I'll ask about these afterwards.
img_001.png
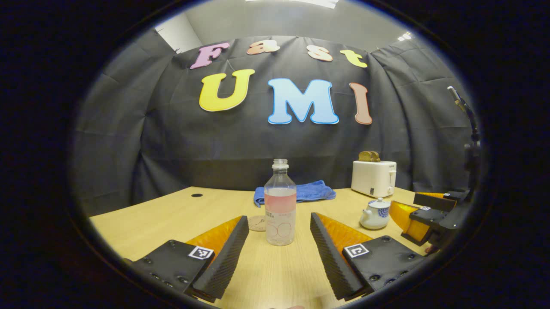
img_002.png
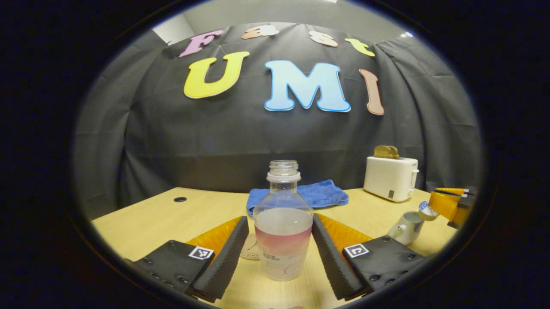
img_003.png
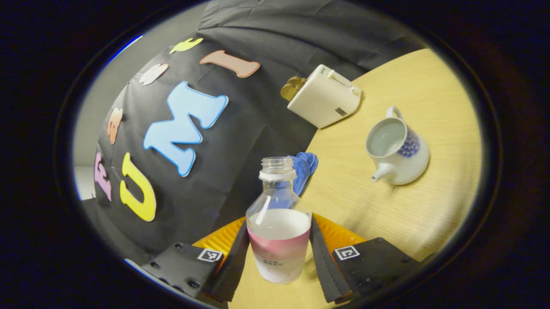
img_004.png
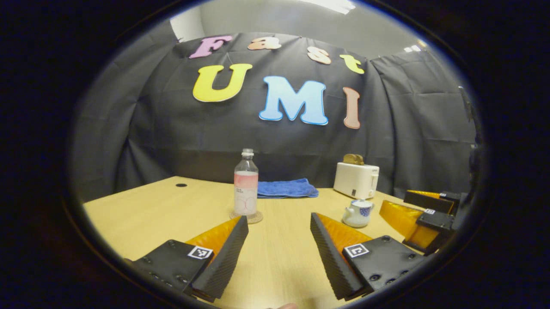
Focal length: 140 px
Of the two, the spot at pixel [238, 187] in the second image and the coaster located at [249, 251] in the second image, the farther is the spot at pixel [238, 187] in the second image.
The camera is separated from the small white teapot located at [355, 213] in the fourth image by 28.6cm.
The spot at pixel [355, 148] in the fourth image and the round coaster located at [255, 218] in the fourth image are 73.1cm apart.
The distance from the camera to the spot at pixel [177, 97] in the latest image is 61.4cm.
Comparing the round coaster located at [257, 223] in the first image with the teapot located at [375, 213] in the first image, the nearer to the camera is the teapot.
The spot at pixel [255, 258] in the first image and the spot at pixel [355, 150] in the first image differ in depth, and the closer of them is the spot at pixel [255, 258] in the first image.
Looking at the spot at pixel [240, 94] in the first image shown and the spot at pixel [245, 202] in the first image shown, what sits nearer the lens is the spot at pixel [245, 202] in the first image shown.
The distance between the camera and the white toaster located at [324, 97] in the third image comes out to 31.2cm.
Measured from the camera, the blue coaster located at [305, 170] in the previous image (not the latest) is 40.4cm away.
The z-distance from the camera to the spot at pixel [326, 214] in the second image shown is 37.1cm.
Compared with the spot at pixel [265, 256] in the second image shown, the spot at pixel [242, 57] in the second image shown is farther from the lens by 39.3cm.
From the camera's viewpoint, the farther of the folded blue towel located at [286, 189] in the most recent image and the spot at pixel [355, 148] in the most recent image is the spot at pixel [355, 148] in the most recent image.
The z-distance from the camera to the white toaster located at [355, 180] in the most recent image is 53.2cm.
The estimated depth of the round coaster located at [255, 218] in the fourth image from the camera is 36.2cm.
